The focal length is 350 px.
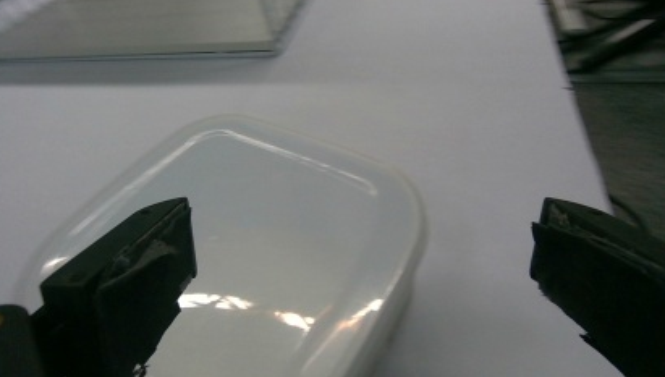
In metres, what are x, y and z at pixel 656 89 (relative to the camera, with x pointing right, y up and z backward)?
(1.027, 0.313, -1.115)

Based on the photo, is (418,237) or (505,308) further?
(418,237)

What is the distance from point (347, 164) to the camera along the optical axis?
0.231 metres

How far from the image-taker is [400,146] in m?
0.233

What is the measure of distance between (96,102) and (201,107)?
122mm

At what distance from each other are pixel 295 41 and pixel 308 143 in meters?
0.150

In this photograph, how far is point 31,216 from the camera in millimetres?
251

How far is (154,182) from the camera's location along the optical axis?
0.827ft

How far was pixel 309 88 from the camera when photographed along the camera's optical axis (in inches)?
11.53

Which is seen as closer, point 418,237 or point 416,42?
point 418,237

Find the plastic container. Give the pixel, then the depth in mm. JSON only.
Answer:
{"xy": [232, 254], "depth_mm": 202}

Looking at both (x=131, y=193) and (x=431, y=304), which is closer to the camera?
(x=431, y=304)

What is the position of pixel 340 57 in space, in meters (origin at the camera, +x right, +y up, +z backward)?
(0.007, 0.117, -0.314)

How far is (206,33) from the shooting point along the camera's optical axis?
357 millimetres

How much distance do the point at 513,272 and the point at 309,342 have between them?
0.102 metres

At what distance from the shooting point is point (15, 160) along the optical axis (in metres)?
0.297

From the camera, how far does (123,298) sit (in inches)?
2.53

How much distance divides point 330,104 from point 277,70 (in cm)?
7.8
